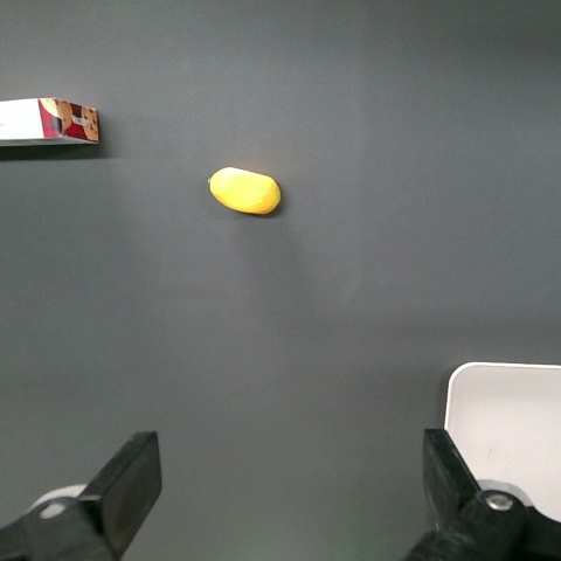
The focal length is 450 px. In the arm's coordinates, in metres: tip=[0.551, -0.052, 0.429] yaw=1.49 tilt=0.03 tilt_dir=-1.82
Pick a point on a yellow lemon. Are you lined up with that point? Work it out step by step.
Yellow lemon: pixel (243, 189)
Going straight down, the gripper lands at: (321, 274)
Error right in the picture ≈ -0.090 m
Error up in the picture ≈ 0.106 m
Picture right, in the arm's axes = (cos(yaw), sin(yaw)) = (cos(1.49), sin(1.49)) = (0.081, 0.997)
Picture up, in the arm's axes = (-sin(yaw), cos(yaw)) = (-0.997, 0.081)
Move = error right × picture right + error up × picture up = -0.090 × (0.081, 0.997) + 0.106 × (-0.997, 0.081) = (-0.113, -0.081) m
New position = tip + move = (0.551, -0.052) + (-0.113, -0.081) = (0.438, -0.133) m
Distance to move = √((-0.113)² + (-0.081)²) = 0.139 m
Lined up (within 0.02 m)? 0.139 ≥ 0.02, so no
